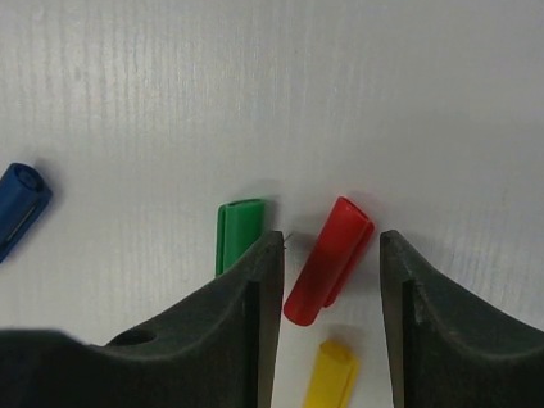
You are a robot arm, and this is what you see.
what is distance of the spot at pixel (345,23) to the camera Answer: Around 5.5 in
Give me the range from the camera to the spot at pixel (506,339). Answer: Around 2.7 in
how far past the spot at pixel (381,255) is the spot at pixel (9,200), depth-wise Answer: Around 0.9 in
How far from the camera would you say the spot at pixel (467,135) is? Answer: Around 5.6 in
